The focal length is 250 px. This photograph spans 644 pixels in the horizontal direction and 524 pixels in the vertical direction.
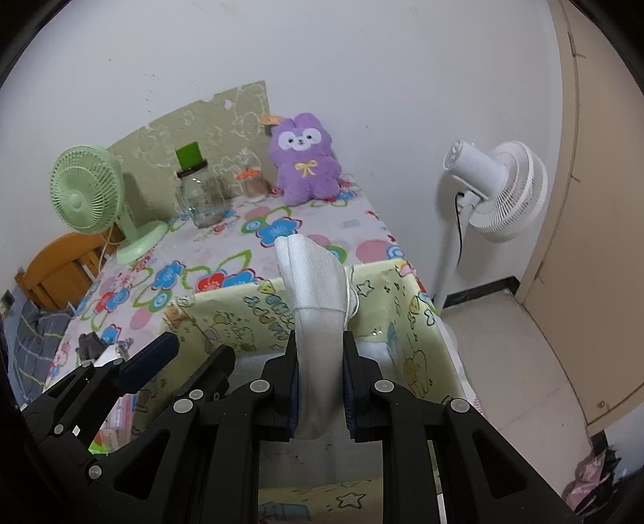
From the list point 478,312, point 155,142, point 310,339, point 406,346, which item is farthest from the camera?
point 478,312

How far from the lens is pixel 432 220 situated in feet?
2.43

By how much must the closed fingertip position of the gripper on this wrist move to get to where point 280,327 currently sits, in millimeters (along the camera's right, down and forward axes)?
(-34, 5, 71)

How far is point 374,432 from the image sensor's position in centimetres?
6.5

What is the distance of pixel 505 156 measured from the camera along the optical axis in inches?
17.47

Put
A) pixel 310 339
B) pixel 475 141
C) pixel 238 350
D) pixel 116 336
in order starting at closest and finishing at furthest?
pixel 310 339, pixel 238 350, pixel 116 336, pixel 475 141

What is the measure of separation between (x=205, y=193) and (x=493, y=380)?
1.18 metres

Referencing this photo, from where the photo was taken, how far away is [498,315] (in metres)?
1.00

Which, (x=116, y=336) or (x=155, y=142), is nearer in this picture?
(x=116, y=336)

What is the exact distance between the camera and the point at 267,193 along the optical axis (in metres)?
0.56

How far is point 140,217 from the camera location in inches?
23.01

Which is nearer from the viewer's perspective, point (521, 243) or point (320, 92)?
point (320, 92)

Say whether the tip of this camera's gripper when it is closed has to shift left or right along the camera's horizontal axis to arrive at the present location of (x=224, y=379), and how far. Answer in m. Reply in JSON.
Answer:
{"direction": "left", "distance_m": 0.051}

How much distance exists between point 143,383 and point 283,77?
1.999 ft

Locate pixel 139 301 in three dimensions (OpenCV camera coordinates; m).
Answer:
(-0.317, 0.044, 0.351)

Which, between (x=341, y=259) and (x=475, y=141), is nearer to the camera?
(x=341, y=259)

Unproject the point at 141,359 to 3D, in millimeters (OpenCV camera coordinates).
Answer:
(-104, 49, 111)

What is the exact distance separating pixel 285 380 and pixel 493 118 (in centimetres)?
86.5

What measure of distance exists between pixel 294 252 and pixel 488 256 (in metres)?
1.10

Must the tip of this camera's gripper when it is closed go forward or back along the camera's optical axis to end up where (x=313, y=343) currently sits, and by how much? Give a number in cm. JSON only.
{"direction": "back", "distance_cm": 3.6}

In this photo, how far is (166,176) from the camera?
20.97 inches

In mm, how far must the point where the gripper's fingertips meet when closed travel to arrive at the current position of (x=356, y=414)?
61

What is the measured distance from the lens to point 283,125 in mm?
477

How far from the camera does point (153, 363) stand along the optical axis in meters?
0.12

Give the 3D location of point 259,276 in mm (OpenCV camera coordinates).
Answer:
(-85, 0, 343)

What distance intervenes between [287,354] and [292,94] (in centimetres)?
58.4

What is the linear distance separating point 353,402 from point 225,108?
626 mm
